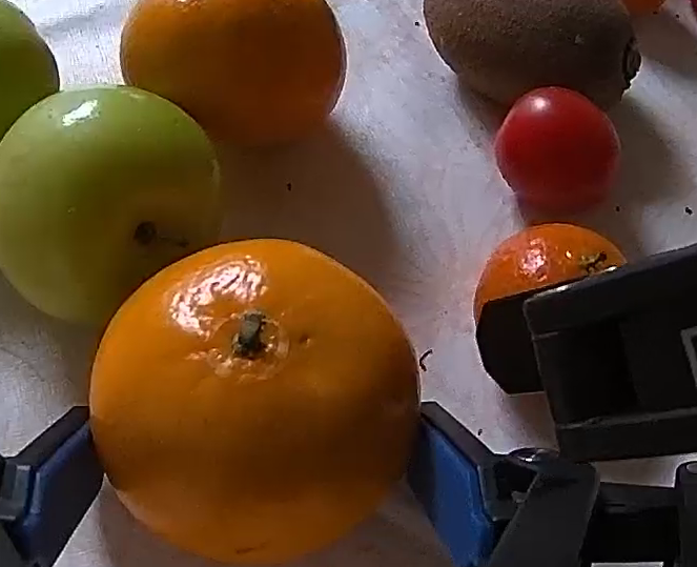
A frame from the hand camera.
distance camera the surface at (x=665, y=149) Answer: 21.9 centimeters or so.
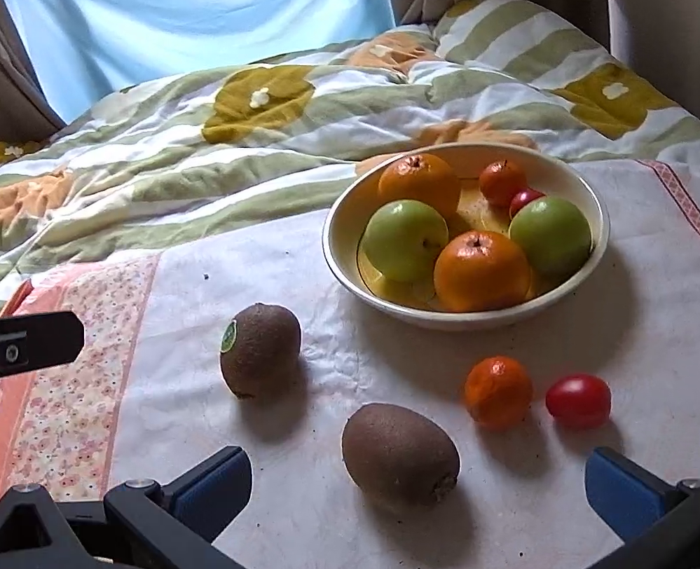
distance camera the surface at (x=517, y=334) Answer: 30.9 centimeters or so.
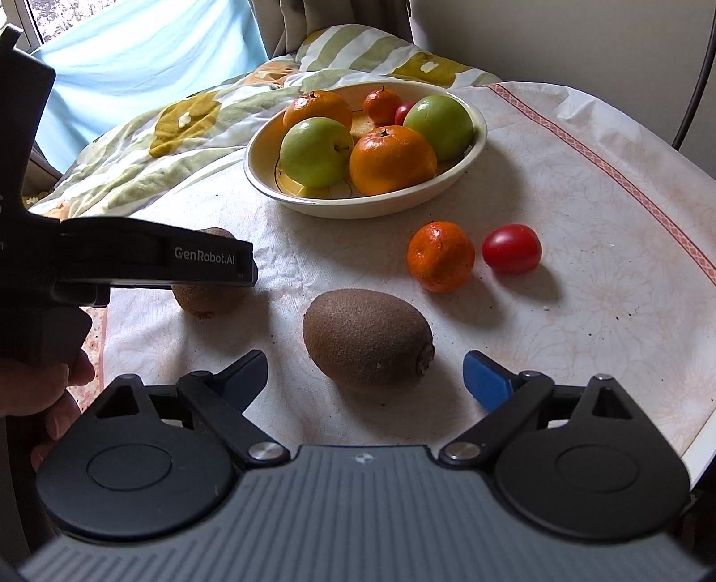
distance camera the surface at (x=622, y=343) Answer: 14.6 centimeters or so.
